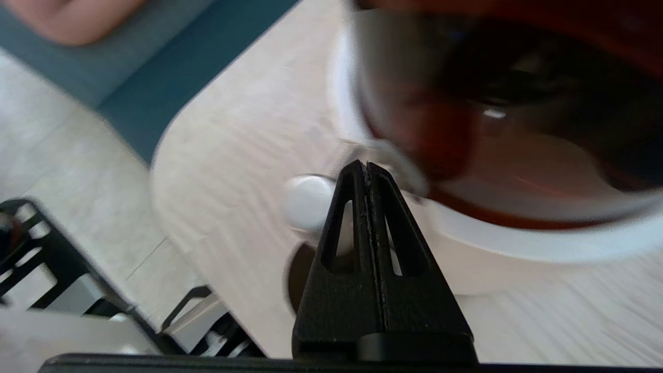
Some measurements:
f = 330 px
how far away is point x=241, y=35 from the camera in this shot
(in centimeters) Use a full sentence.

The depth of point x=241, y=35 is 101.9 cm.

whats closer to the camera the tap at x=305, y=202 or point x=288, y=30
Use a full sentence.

Out of the tap at x=305, y=202 and point x=288, y=30, closest to the camera is the tap at x=305, y=202.

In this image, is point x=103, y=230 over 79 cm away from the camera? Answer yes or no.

Yes

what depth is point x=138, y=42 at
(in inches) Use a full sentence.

Point x=138, y=42 appears at a camera distance of 39.0 in.

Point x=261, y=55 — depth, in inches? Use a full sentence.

In camera coordinates, point x=261, y=55 has a depth of 20.6 in.

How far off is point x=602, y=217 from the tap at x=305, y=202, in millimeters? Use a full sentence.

The actual distance between the tap at x=305, y=202 and point x=602, y=217 is close to 117 mm.

